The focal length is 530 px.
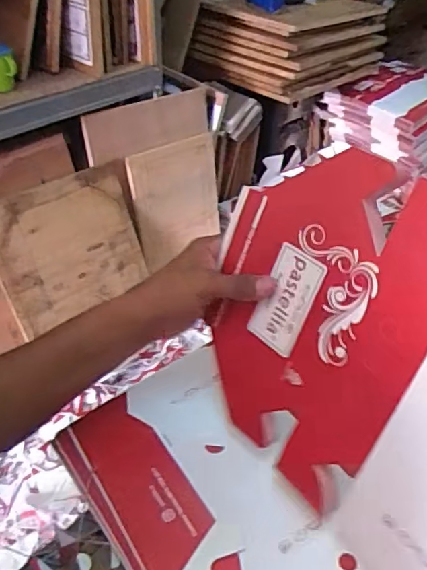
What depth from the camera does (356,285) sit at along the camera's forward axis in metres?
0.41

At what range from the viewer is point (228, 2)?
1740 mm

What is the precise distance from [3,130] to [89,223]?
32.2cm

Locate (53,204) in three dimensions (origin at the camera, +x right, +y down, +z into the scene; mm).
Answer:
(-424, -214, 1421)

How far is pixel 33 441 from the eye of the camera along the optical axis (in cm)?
135.2

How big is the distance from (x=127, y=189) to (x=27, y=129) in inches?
12.26

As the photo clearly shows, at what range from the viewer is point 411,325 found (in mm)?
380

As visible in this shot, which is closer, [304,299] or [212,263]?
[304,299]

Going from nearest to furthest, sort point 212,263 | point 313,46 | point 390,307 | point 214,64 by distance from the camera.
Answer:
point 390,307 < point 212,263 < point 313,46 < point 214,64

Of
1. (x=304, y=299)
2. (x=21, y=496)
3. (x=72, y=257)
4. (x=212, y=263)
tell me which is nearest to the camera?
(x=304, y=299)

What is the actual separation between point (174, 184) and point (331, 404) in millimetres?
1310

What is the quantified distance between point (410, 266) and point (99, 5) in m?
1.24

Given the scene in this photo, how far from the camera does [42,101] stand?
135.2 cm

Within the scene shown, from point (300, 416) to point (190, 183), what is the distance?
1.28 m

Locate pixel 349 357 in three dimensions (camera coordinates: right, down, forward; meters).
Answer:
(0.105, 0.056, 0.413)

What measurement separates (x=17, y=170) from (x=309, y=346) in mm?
1214

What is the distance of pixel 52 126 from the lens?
1.40m

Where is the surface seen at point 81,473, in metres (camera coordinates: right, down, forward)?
(-0.122, 0.174, 0.505)

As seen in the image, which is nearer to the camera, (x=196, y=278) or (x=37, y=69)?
(x=196, y=278)

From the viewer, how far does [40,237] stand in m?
1.42

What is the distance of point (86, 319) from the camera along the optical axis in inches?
19.27

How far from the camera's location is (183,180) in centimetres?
164.6

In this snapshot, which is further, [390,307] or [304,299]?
[304,299]
